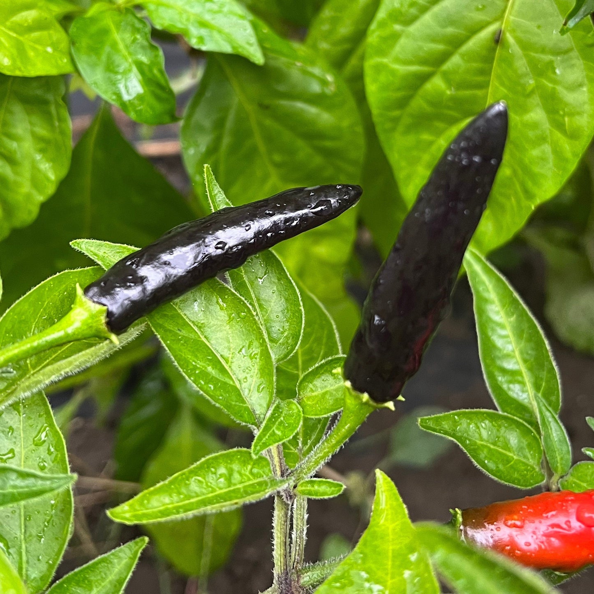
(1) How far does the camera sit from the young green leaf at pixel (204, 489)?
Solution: 7.4 inches.
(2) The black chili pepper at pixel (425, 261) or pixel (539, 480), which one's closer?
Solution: The black chili pepper at pixel (425, 261).
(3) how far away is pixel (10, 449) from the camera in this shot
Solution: 8.2 inches.
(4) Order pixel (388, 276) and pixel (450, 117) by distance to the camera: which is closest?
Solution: Pixel (388, 276).
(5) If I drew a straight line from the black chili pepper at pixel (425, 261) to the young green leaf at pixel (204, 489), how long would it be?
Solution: 2.6 inches.
